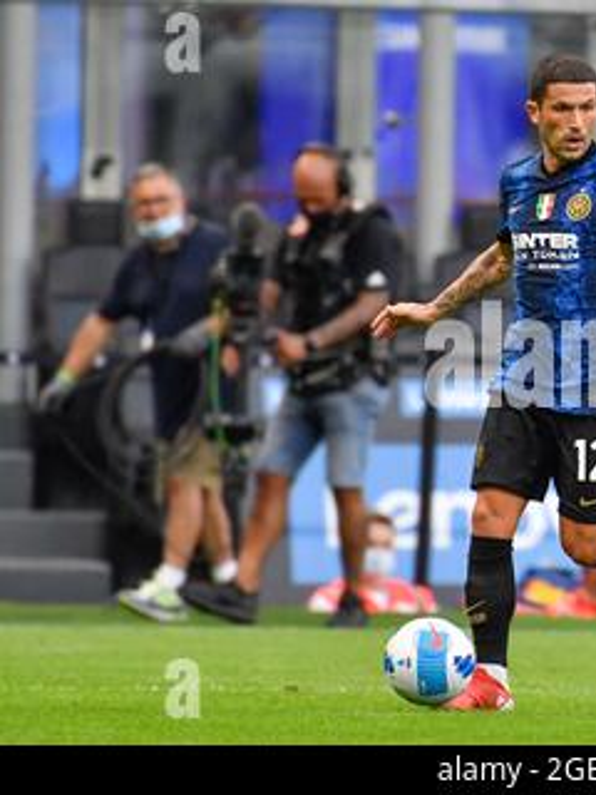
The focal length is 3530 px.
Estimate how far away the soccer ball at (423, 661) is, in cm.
1168.8
